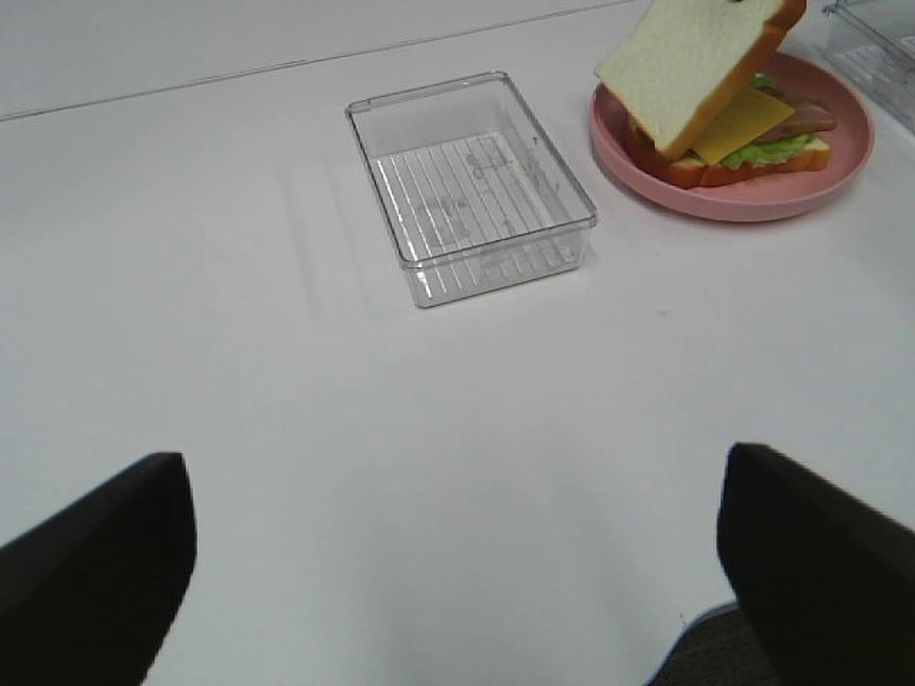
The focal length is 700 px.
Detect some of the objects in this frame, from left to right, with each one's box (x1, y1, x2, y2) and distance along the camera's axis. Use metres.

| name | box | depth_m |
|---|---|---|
| clear plastic basket | [346, 71, 596, 307] | 0.547 |
| pink plate | [589, 53, 875, 222] | 0.522 |
| white bread slice | [596, 0, 806, 160] | 0.505 |
| sandwich | [596, 0, 836, 189] | 0.493 |
| white bread slice | [622, 119, 831, 189] | 0.523 |
| yellow cheese slice | [692, 86, 795, 164] | 0.539 |
| green lettuce | [721, 133, 815, 170] | 0.524 |
| green lettuce | [751, 73, 779, 90] | 0.580 |
| bacon slice | [755, 97, 838, 143] | 0.537 |
| clear plastic basket | [825, 0, 915, 131] | 0.591 |

